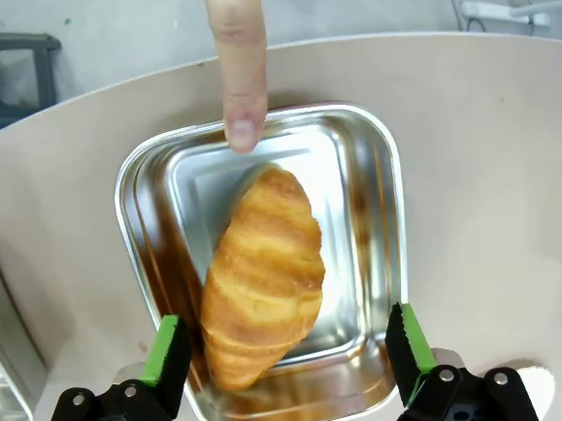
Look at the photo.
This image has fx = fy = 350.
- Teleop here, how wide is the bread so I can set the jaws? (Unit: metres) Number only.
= 0.063
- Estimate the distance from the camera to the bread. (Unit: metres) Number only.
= 0.174
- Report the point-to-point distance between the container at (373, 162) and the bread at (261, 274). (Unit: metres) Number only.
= 0.078
